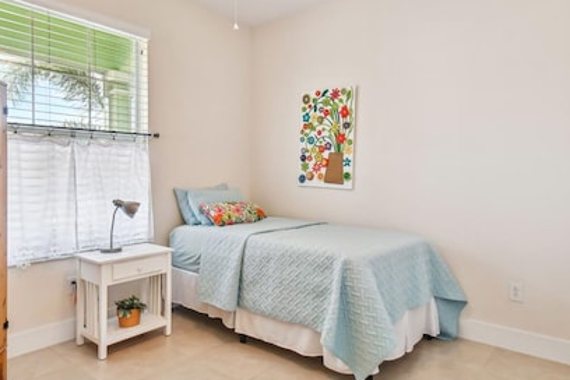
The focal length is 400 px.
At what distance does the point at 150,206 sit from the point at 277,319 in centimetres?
143

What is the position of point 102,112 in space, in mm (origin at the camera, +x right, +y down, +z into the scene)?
(-1330, -569, 2972)

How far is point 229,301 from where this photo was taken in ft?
8.74

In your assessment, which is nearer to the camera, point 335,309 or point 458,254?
point 335,309

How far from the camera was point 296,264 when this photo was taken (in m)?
2.35

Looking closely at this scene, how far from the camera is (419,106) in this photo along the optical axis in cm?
293

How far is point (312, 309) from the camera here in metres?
2.25

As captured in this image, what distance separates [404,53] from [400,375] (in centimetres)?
222

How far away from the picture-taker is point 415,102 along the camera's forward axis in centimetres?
295

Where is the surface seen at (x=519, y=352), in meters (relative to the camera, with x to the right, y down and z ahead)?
(1.48, 1.03, 2.51)

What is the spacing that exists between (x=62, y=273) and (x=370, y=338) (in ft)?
6.85

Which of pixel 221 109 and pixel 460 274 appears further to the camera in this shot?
pixel 221 109

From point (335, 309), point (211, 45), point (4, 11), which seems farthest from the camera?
point (211, 45)

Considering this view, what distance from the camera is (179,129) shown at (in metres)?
3.48

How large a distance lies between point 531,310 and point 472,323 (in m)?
0.39

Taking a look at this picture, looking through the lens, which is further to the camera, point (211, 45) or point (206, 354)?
point (211, 45)

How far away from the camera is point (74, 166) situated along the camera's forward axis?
2771 mm

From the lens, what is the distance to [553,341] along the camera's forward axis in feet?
7.91

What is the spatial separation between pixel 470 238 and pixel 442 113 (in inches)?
35.1

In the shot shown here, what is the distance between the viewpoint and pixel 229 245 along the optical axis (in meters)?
2.77

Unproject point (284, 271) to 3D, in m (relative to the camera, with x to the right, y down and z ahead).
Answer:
(0.00, 0.49, 2.41)

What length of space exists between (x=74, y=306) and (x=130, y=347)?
511 millimetres

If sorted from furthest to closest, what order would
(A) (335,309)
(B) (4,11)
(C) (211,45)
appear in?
(C) (211,45) → (B) (4,11) → (A) (335,309)
